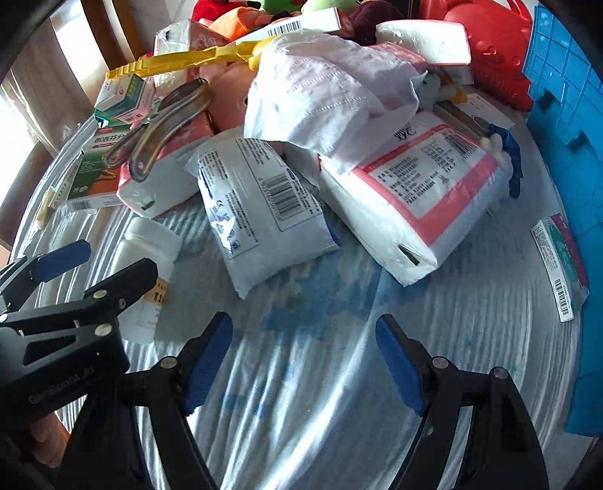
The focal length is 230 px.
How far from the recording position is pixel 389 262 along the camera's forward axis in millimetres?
134

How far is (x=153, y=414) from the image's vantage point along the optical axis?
4.5 cm

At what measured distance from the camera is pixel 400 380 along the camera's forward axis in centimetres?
7.7

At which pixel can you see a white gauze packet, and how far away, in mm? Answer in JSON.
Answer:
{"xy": [260, 211], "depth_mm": 132}

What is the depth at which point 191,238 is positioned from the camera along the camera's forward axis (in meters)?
0.166

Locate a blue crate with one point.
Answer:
[565, 132]

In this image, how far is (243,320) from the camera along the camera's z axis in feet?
0.457

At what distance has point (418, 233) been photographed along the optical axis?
0.101 meters

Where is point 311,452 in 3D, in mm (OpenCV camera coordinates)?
(7, 118, 102)

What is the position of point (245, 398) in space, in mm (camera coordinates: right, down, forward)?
(-33, 87, 119)

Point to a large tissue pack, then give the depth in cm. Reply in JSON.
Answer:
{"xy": [418, 200], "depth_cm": 10.6}

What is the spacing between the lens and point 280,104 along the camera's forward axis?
0.339 ft

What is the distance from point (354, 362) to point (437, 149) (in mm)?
142

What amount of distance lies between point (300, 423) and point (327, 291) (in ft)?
0.278

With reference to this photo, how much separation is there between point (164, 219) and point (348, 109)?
0.169 metres

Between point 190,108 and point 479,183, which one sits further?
point 190,108

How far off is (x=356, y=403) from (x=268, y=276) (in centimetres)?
9.7

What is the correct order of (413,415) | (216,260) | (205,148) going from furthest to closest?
1. (216,260)
2. (205,148)
3. (413,415)

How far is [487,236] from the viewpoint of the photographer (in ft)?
0.488

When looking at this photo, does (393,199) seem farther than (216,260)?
No
